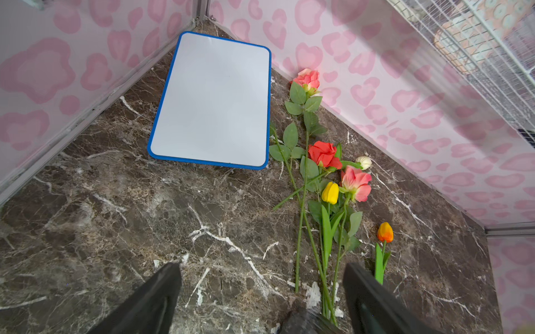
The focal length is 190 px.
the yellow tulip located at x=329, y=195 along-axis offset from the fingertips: 27.2cm
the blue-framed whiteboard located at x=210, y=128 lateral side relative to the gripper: left
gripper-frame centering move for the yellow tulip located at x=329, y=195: right 14.8cm / down 14.7cm
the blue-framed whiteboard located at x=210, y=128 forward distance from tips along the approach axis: 28.3cm
